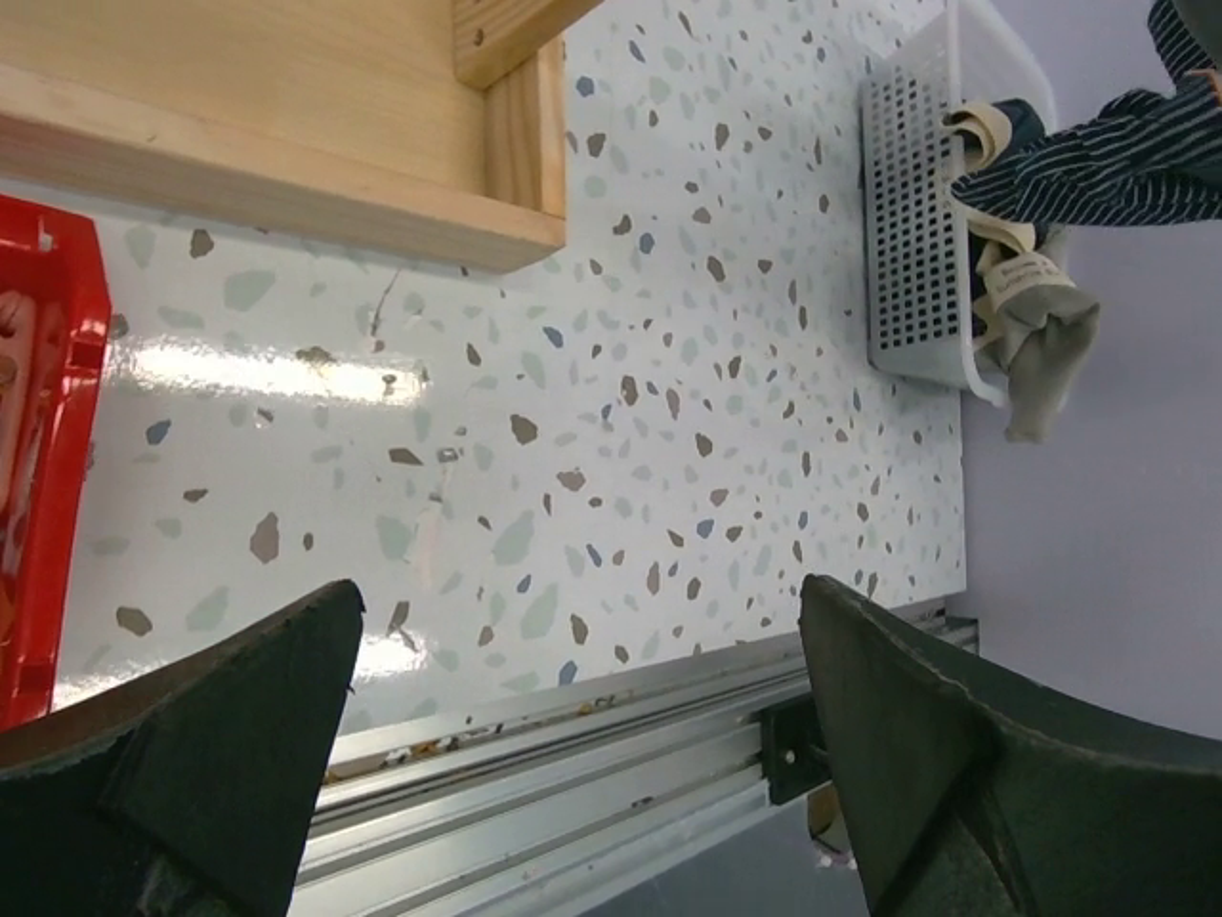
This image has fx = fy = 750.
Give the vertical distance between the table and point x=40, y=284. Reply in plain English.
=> Measured up from the table, point x=40, y=284 is at 1.1 in.
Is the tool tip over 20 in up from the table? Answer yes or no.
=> no
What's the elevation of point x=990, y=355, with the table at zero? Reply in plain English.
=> Relative to the table, the height of point x=990, y=355 is 4.2 in.
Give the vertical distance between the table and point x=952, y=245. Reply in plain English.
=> Point x=952, y=245 is 3.7 in above the table.
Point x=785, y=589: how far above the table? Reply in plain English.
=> Measured up from the table, point x=785, y=589 is at 0.0 in.
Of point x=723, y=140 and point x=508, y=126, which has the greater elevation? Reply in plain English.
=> The one that's higher is point x=508, y=126.
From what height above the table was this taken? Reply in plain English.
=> The lens's height over the table is 13.0 in.
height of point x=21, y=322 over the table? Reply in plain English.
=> Relative to the table, the height of point x=21, y=322 is 0.7 in.
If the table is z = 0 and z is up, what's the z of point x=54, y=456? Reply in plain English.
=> Point x=54, y=456 is 3.1 in above the table.
